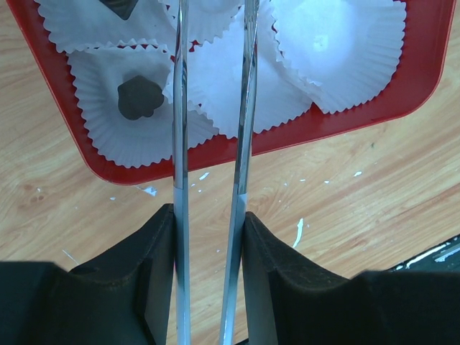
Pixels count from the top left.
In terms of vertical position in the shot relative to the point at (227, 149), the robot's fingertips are further down.
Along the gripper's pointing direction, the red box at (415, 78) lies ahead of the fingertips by 2.7 in.
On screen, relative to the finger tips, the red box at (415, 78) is higher.
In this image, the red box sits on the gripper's right.
